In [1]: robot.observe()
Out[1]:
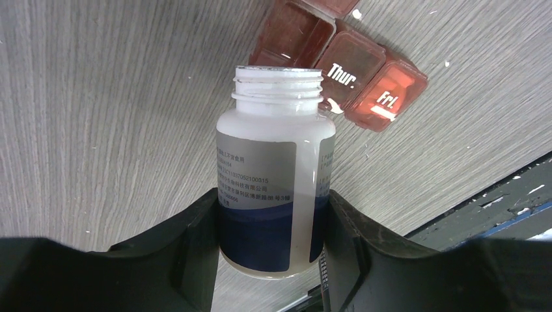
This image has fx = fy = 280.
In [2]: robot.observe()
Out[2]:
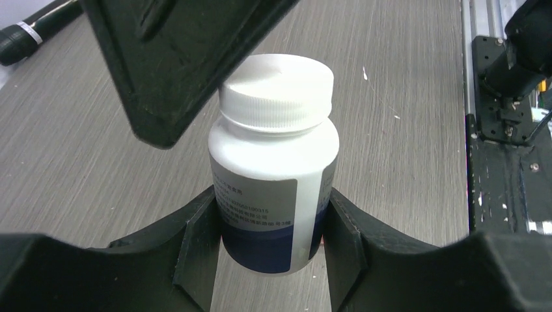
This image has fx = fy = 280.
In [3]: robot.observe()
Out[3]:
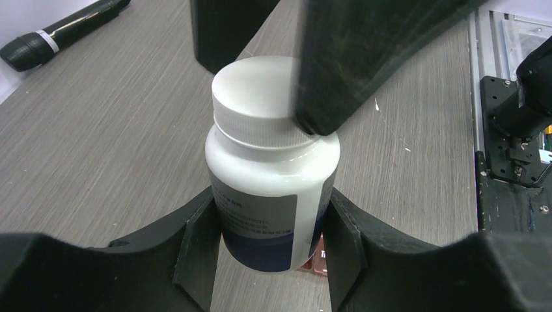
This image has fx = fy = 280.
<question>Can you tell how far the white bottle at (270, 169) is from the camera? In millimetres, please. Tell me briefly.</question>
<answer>The camera is 88 mm from the white bottle at (270, 169).</answer>
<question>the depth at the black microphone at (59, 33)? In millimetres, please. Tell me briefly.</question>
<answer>I'd say 467 mm.</answer>
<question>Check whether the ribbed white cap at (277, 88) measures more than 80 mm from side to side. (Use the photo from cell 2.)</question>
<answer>no</answer>
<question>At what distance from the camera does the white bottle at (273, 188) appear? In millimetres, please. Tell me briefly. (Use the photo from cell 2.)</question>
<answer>Looks like 94 mm.</answer>
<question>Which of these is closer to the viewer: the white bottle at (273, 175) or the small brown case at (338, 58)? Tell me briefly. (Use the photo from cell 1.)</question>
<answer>It looks like the white bottle is nearer.</answer>
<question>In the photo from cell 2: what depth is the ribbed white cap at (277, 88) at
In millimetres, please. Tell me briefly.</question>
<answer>Around 85 mm.</answer>
